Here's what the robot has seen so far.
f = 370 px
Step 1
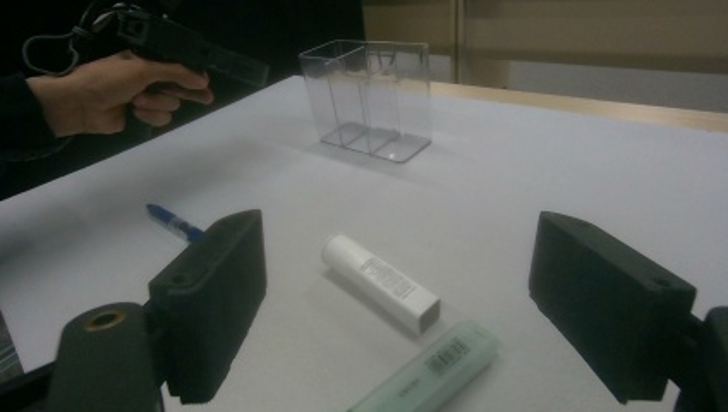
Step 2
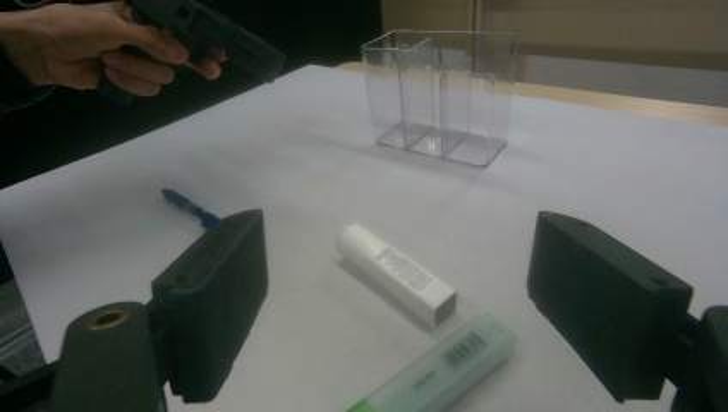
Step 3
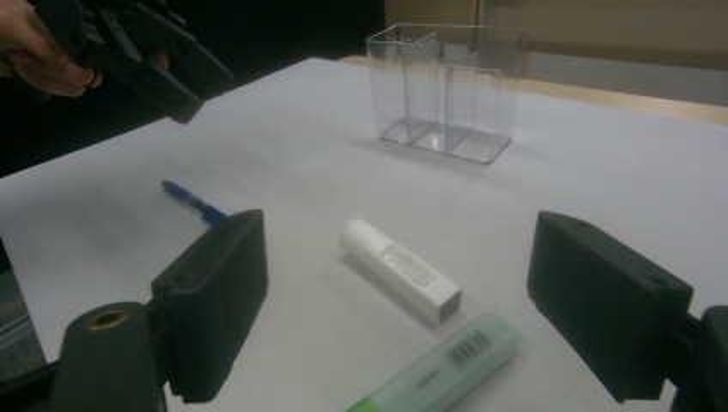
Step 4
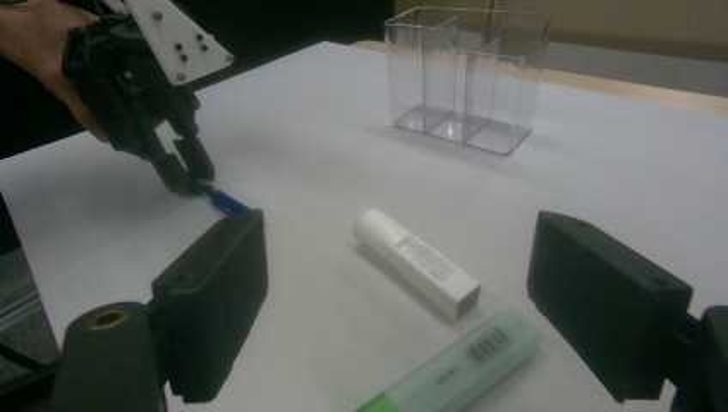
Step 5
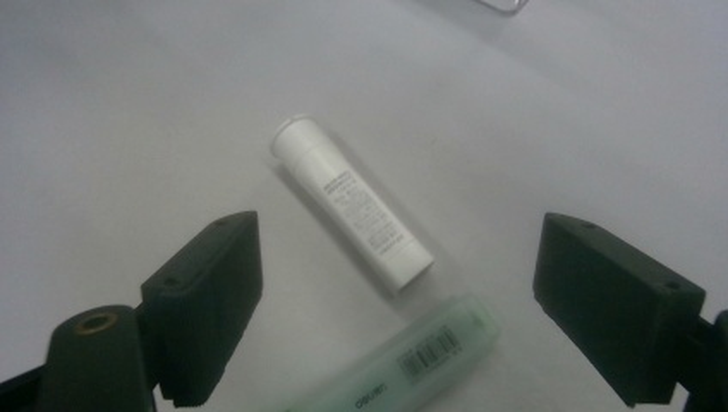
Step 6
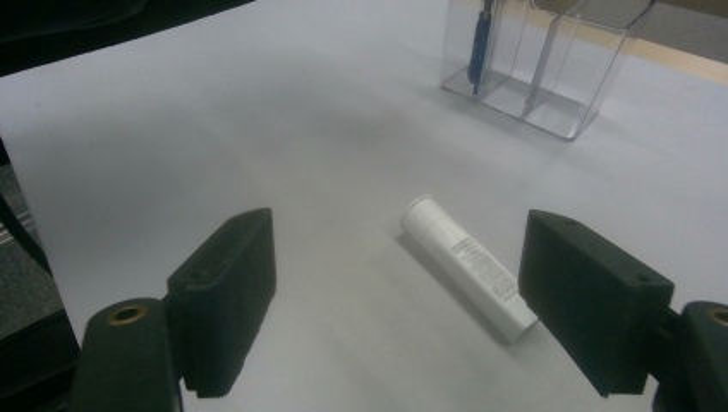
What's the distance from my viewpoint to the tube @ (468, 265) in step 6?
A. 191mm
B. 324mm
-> A
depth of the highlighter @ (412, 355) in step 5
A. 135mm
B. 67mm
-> A
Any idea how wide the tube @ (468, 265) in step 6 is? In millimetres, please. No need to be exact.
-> 23mm
